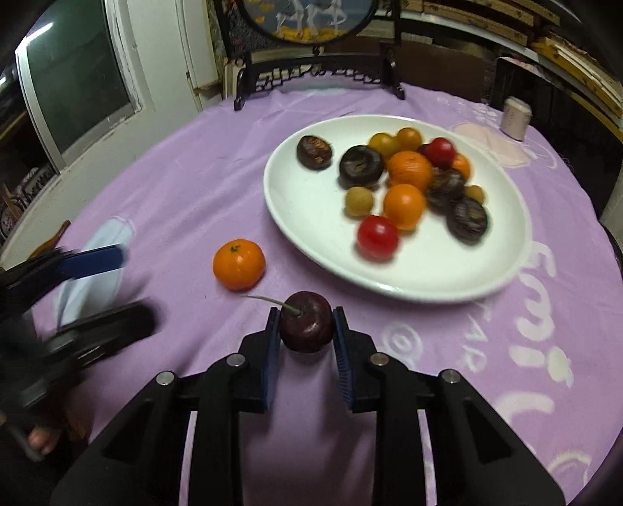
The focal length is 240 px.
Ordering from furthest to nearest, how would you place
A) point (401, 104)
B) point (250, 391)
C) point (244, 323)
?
1. point (401, 104)
2. point (244, 323)
3. point (250, 391)

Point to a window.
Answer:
(78, 78)

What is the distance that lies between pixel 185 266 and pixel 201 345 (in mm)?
75

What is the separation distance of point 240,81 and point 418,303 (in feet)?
1.852

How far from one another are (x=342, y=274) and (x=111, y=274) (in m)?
0.223

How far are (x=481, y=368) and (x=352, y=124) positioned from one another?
29.0 centimetres

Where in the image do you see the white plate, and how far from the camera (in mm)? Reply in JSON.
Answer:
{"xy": [312, 210], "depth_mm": 204}

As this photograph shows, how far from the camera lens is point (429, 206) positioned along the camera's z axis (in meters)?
0.200

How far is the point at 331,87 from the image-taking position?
0.491m

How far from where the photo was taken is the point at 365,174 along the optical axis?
0.202m

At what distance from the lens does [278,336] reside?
0.108 meters

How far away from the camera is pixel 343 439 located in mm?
105

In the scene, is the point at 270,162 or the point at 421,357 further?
the point at 270,162

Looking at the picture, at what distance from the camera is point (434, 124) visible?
0.335 m

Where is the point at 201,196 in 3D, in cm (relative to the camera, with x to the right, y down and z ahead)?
(-11.5, -6.3, 23.5)

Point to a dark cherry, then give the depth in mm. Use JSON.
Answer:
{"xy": [308, 321], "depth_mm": 106}

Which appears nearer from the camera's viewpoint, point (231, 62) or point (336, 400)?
point (336, 400)

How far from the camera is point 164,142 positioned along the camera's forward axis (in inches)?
15.02

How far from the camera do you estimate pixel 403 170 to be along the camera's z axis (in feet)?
0.630

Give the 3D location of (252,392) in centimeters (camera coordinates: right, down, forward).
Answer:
(-1.9, 4.5, 6.8)
